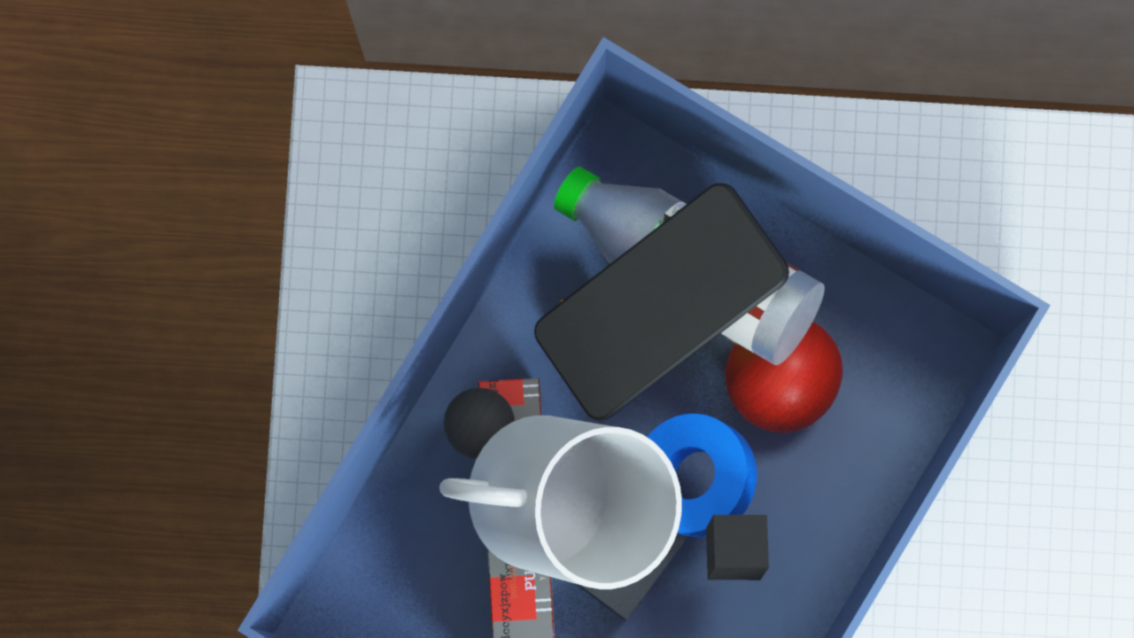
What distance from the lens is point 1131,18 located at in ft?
8.516

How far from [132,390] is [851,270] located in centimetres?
93.3

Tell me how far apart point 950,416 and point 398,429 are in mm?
341

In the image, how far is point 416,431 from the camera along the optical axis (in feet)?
7.110

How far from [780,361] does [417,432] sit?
0.248 meters

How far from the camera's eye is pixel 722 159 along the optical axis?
2.151 meters

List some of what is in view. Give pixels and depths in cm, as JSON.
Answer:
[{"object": "block", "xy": [737, 547], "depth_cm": 203.7}, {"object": "mug", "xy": [582, 501], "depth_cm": 205.2}]

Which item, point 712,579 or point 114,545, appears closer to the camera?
point 712,579

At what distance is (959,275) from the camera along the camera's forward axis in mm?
2056

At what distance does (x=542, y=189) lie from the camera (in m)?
2.151

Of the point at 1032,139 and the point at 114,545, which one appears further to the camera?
the point at 114,545

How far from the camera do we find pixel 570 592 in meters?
2.156

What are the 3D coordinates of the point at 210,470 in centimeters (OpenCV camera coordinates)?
(-29.8, 12.6, 292.5)

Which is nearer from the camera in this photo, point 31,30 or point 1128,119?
point 1128,119

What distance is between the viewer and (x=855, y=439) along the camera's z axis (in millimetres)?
2166

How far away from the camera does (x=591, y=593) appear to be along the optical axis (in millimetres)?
2106

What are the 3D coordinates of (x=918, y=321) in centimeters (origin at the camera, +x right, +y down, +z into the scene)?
(21.8, 0.1, 217.4)

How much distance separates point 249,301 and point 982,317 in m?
0.951
